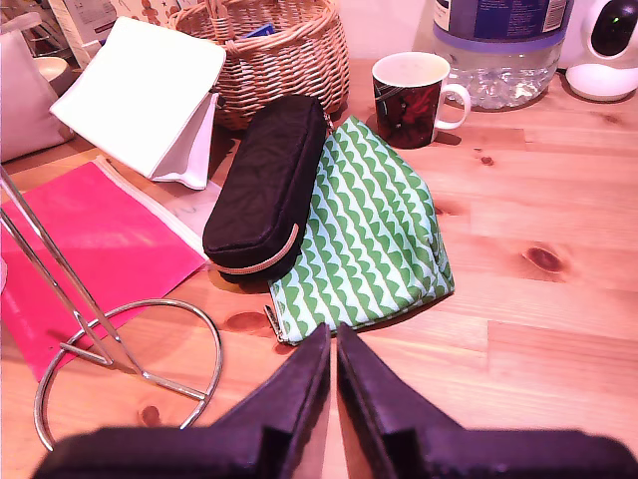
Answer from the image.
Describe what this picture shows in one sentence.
A dark gripper points over a wooden table holding zipped pouches, a mug, a wicker basket, a large plastic bottle and a metal wire stand.
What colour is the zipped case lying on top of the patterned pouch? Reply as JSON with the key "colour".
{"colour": "black"}
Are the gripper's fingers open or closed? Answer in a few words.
Closed, or very nearly so.
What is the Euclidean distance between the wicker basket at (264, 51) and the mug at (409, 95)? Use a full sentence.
distance from the wicker basket at (264, 51) to the mug at (409, 95) is roughly 15.8 cm
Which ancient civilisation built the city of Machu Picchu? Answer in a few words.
The Inca
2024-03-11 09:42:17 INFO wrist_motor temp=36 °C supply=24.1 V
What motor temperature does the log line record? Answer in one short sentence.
The motor temperature is 36 °C.
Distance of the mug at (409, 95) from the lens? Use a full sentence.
The mug at (409, 95) has a depth from the camera of 46.3 cm.
